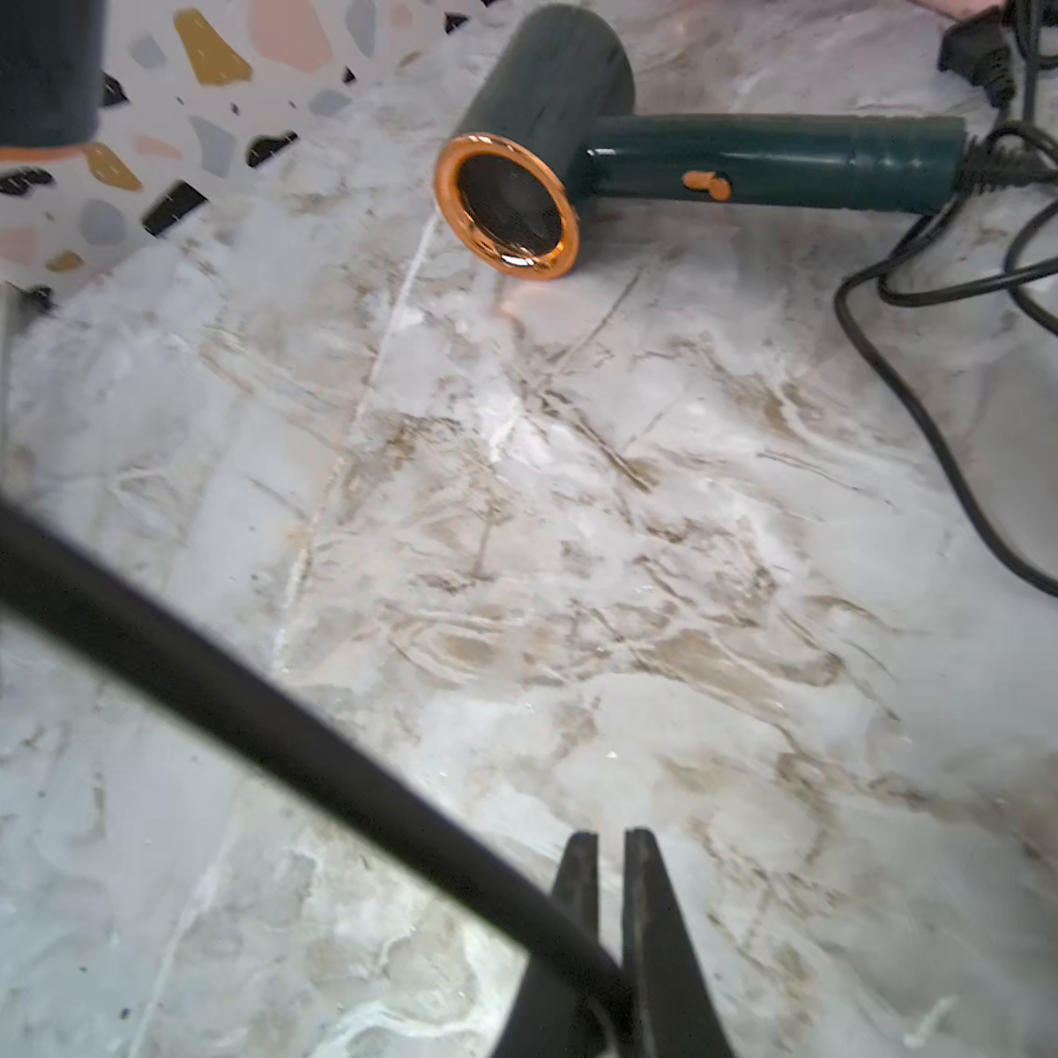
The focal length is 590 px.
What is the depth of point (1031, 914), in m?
0.16
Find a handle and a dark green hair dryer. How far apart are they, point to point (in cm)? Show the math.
Handle: pixel (762, 160), depth ~ 25.9 cm
Dark green hair dryer: pixel (550, 145), depth ~ 26.7 cm
Difference in the image plane ~ 9.4 cm
Depth difference = 26.7 - 25.9 = 0.8 cm
Distance = sqrt(difference in the image plane**2 + depth difference**2) = sqrt(9.4**2 + 0.8**2) = 9.4 cm
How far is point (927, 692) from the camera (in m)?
0.19
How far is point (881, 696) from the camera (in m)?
0.19
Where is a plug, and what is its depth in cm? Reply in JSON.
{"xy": [973, 56], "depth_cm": 28.8}
